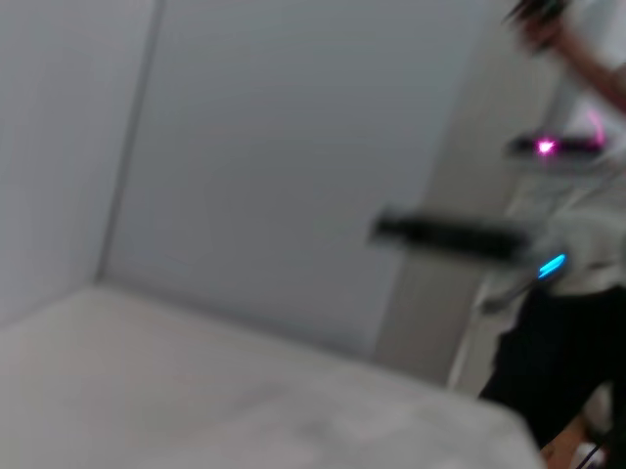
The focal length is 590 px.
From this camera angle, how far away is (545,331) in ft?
3.41

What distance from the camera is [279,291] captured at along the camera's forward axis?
2.572ft

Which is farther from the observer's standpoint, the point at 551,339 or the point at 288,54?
the point at 551,339

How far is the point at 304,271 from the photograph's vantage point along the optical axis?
2.550ft

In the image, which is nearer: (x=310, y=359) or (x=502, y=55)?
(x=310, y=359)

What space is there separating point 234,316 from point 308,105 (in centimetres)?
29.1

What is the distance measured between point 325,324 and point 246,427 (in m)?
0.27

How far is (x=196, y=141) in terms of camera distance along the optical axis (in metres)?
0.75

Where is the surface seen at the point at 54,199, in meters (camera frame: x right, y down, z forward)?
(-0.261, -0.038, 0.622)

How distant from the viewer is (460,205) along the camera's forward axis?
1628 millimetres

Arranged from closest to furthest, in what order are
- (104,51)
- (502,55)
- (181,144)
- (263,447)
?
(263,447), (104,51), (181,144), (502,55)

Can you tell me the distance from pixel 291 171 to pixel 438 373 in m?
1.25

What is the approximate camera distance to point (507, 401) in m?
1.06

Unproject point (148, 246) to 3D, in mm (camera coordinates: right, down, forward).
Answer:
(-206, 13, 779)

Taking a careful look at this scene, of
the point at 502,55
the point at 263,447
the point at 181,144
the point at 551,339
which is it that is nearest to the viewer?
the point at 263,447

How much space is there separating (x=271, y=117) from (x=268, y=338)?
27.5 centimetres

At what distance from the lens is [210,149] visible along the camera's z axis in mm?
751

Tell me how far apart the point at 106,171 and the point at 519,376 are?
77.2 cm

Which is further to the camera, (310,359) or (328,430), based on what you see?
(310,359)

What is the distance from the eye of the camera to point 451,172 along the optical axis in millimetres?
1614

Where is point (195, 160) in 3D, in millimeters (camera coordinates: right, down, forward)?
(-141, -97, 754)

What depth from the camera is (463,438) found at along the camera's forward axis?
63.1 cm

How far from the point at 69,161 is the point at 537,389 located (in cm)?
84.1
